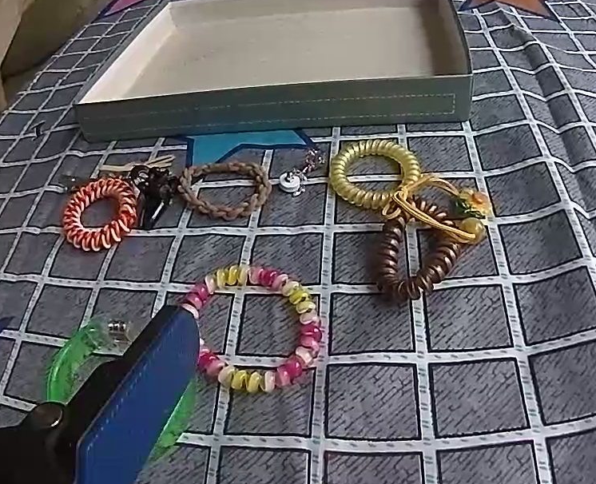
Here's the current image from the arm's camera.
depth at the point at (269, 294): 24.1 cm
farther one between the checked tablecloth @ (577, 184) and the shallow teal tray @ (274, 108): the shallow teal tray
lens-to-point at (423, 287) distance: 21.2 cm
